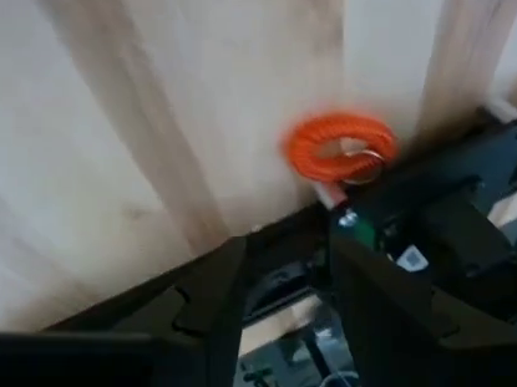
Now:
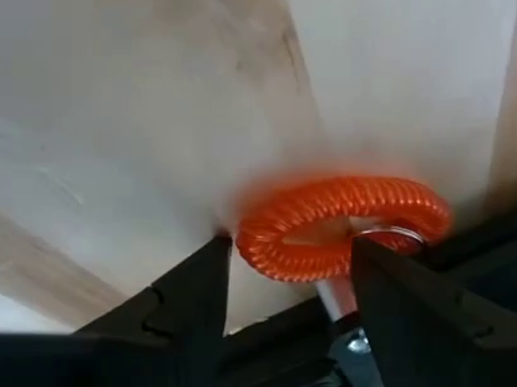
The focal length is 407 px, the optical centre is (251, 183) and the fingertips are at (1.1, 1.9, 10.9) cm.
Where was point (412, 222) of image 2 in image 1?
[378, 147]
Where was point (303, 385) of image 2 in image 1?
[303, 257]
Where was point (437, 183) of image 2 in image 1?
[390, 124]
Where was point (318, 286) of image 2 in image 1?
[317, 191]
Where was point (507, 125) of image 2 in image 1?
[428, 91]
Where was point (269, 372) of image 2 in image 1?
[286, 249]
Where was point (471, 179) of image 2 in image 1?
[407, 124]
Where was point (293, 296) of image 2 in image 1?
[298, 204]
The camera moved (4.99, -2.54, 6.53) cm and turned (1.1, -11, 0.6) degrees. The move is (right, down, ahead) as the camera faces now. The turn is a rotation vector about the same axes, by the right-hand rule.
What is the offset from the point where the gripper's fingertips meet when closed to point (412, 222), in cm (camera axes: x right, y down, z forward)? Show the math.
In image 1: (378, 147)
Lens distortion: small
Corrected for the turn = (378, 147) rotated by (-1.1, 11, -0.6) degrees = (470, 150)
Shift in y = 150 - 222 = -72 px
Pixels from centre = 150 - 183 = -33 px
Depth = (focal length × move down - pixels from centre × move ahead) / shift = (407 × (-2.54) - (-33) × 6.53) / (-72) = (-1033.78 - (-215.49)) / (-72) = -818.29 / (-72) = 11.4 cm
Right of the camera = (x - centre x) × depth / focal length = (412 - 251) × 11.4 / 407 = 4.5 cm
Down from the camera = (y - centre y) × depth / focal length = (222 - 183) × 11.4 / 407 = 1.1 cm
From the fingertips = (right, down, depth) - fingertips = (4.5, 1.1, 11.4) - (1.1, 1.9, 10.9) = (3.4, -0.8, 0.5) cm
Between the fingers? maybe
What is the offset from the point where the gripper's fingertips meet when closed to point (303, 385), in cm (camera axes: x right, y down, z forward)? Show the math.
In image 1: (303, 257)
Lens distortion: small
Corrected for the turn = (303, 257) rotated by (-1.1, 11, -0.6) degrees = (387, 268)
Shift in y = 268 - 385 = -117 px
Pixels from centre = 268 - 183 = 85 px
Depth = (focal length × move down - pixels from centre × move ahead) / shift = (407 × (-2.54) - 85 × 6.53) / (-117) = (-1033.78 - 555.05) / (-117) = -1588.83 / (-117) = 13.6 cm
Right of the camera = (x - centre x) × depth / focal length = (303 - 251) × 13.6 / 407 = 1.7 cm
Down from the camera = (y - centre y) × depth / focal length = (385 - 183) × 13.6 / 407 = 6.7 cm
From the fingertips = (right, down, depth) - fingertips = (1.7, 6.7, 13.6) - (1.1, 1.9, 10.9) = (0.6, 4.8, 2.7) cm
Between the fingers? no
